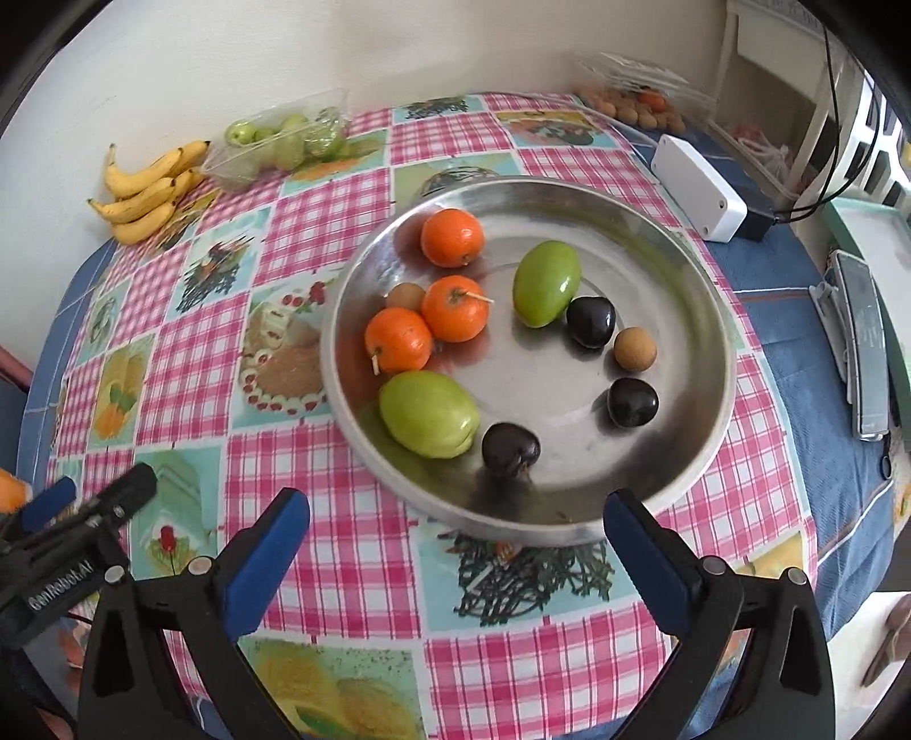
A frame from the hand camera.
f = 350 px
comparing the dark plum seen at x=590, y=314 and the silver plate seen at x=533, y=378, the one that's actually smaller is the dark plum.
the on-screen vertical direction for getting the dark plum-like fruit seen at x=511, y=448 to the dark plum is up
